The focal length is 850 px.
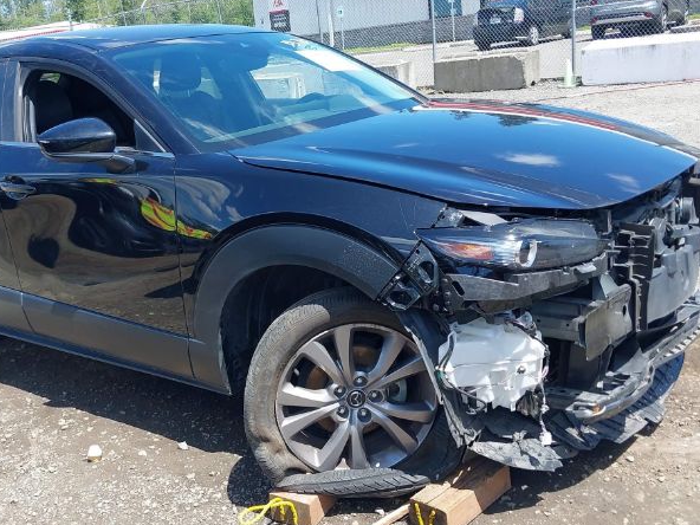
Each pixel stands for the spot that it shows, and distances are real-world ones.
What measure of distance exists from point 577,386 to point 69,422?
262 cm

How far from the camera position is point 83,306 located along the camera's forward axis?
3.97 metres

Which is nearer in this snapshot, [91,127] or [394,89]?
[91,127]

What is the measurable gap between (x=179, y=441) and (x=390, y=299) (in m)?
1.60

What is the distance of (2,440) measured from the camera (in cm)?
421

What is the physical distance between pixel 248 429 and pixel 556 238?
1401 millimetres

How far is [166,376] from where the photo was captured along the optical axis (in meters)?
3.79

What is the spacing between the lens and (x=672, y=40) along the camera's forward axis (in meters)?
14.9

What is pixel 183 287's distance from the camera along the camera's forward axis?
3.51 metres

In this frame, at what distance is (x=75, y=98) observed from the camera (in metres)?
4.32

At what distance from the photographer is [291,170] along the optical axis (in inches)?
126

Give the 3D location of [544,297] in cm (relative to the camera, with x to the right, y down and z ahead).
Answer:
(64, 11, 284)

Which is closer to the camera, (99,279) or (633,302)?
(633,302)

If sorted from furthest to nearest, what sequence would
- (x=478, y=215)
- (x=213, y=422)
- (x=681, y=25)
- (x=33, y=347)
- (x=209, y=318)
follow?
(x=681, y=25) → (x=33, y=347) → (x=213, y=422) → (x=209, y=318) → (x=478, y=215)

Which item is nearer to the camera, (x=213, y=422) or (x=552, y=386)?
(x=552, y=386)

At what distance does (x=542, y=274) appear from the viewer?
2795 mm

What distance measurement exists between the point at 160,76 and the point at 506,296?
2.05 metres

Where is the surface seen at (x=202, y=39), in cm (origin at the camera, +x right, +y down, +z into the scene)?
(-77, -117, 442)

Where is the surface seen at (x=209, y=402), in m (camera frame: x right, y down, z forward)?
(-0.73, 0.73, 4.36)

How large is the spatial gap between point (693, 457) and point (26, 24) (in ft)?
190

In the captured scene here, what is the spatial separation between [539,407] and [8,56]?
322cm

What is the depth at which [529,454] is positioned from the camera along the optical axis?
2963mm

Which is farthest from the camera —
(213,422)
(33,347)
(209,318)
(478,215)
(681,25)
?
(681,25)
